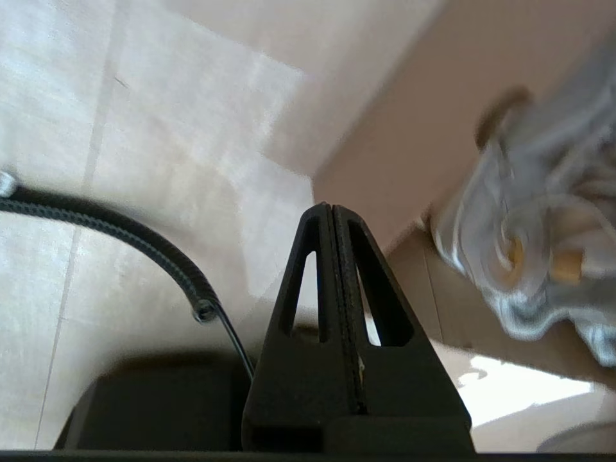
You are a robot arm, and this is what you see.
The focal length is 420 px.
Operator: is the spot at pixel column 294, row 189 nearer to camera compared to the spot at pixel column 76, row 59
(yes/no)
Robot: no
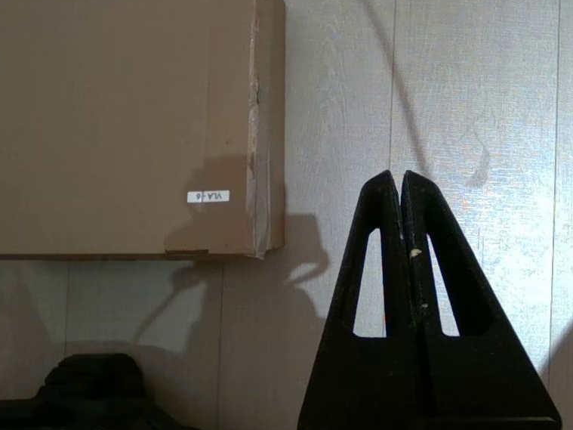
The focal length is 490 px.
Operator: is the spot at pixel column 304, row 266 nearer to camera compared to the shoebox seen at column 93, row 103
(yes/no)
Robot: no
